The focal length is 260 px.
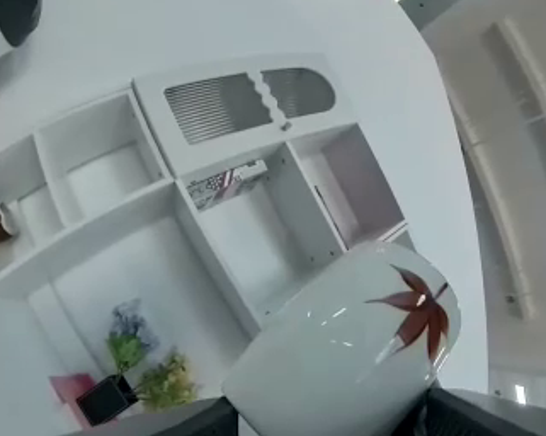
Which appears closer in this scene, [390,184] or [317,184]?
[390,184]

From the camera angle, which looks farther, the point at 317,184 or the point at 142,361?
the point at 317,184

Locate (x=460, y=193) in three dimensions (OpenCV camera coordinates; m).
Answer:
(1.267, -0.225, 1.498)

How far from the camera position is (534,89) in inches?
98.27

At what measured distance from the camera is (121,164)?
820 mm

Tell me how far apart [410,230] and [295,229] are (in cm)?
43.1

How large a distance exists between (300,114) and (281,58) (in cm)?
22.6

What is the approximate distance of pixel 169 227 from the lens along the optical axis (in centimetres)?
82.6

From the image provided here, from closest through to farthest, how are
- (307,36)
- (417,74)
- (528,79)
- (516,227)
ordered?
(307,36) < (417,74) < (528,79) < (516,227)

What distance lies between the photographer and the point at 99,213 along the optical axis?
1.787ft

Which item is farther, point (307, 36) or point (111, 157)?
point (307, 36)

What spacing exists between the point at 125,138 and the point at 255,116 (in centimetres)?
42.2

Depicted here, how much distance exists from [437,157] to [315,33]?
1064 mm

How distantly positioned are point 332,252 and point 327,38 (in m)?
1.292

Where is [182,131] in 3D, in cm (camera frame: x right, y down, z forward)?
(-22.6, -21.6, 65.2)

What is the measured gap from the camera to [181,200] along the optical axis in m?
0.659

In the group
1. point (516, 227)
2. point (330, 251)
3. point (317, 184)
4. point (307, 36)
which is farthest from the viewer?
point (516, 227)

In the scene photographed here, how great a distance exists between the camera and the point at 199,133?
2.201ft

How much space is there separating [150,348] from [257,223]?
0.527 m

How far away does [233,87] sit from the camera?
743mm

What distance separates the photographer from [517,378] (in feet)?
9.610

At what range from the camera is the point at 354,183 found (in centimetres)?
101.0

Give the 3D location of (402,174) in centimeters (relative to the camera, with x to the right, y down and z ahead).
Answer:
(67.7, -25.6, 127.7)
